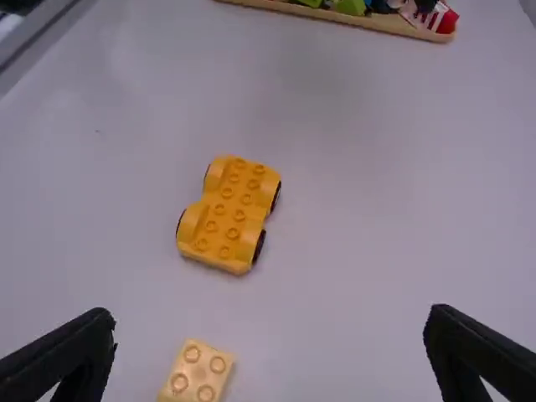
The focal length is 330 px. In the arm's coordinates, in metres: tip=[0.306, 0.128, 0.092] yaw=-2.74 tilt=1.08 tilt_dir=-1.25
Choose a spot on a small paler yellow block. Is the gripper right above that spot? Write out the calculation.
Small paler yellow block: at (202, 368)
Where the gripper would land: (240, 386)
Gap right in the image ≈ -0.024 m
Gap up in the image ≈ 0.007 m
Image right, in the arm's axes = (cos(yaw), sin(yaw)) = (cos(-2.74), sin(-2.74)) = (-0.920, -0.391)
Image up, in the arm's axes = (-sin(yaw), cos(yaw)) = (0.391, -0.920)
Move = gap right · image right + gap up · image up = -0.024 · (-0.920, -0.391) + 0.007 · (0.391, -0.920) = (0.025, 0.003) m
Target = tip + move = (0.306, 0.128) + (0.025, 0.003) = (0.331, 0.131) m
Distance to move = √(0.025² + 0.003²) = 0.025 m
Lined up (within 0.02 m)? 0.025 ≥ 0.02, so no
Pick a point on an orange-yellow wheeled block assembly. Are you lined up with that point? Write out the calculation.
Orange-yellow wheeled block assembly: at (220, 229)
Where the gripper would land: (240, 386)
Gap right in the image ≈ -0.021 m
Gap up in the image ≈ 0.097 m
Image right, in the arm's axes = (cos(yaw), sin(yaw)) = (cos(-2.74), sin(-2.74)) = (-0.920, -0.391)
Image up, in the arm's axes = (-sin(yaw), cos(yaw)) = (0.391, -0.920)
Move = gap right · image right + gap up · image up = -0.021 · (-0.920, -0.391) + 0.097 · (0.391, -0.920) = (0.057, -0.081) m
Target = tip + move = (0.306, 0.128) + (0.057, -0.081) = (0.363, 0.047) m
Distance to move = √(0.057² + (-0.081)²) = 0.099 m
Lined up (within 0.02 m)? 0.099 ≥ 0.02, so no
